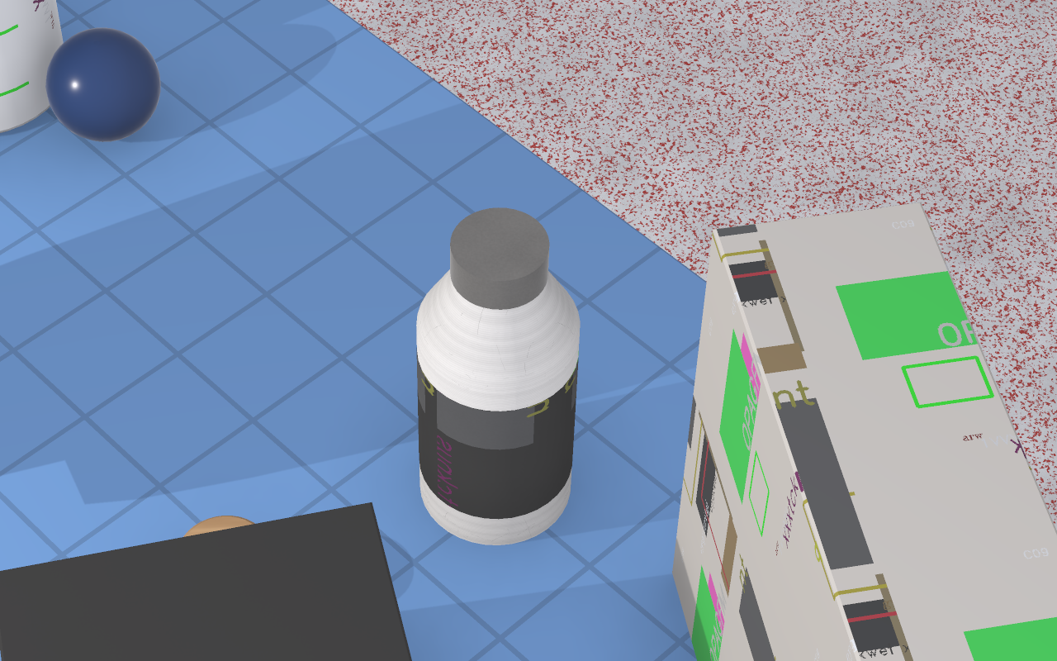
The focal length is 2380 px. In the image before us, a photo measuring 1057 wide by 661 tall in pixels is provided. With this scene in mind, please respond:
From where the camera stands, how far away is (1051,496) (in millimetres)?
1719

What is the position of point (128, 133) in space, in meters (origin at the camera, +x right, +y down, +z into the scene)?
(-0.151, -0.074, 0.898)

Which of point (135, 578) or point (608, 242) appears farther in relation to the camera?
point (608, 242)

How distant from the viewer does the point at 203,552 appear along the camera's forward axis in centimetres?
71.4

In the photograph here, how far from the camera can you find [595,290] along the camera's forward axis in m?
0.868

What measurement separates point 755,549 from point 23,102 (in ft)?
1.248

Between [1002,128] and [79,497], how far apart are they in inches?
51.15

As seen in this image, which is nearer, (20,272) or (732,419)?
(732,419)

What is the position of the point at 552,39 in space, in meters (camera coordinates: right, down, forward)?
(0.021, -0.247, 2.021)

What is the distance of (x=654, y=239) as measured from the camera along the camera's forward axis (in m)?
1.874

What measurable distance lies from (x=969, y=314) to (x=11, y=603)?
1.235 metres

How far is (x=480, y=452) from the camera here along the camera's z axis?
2.480 feet

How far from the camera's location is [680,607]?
779 mm

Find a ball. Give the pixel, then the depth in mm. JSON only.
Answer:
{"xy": [103, 84], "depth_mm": 880}

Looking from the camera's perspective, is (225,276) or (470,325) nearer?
(470,325)

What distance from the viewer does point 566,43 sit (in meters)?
2.018

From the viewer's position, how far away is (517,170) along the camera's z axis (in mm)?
906

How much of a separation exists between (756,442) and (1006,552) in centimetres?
8.1
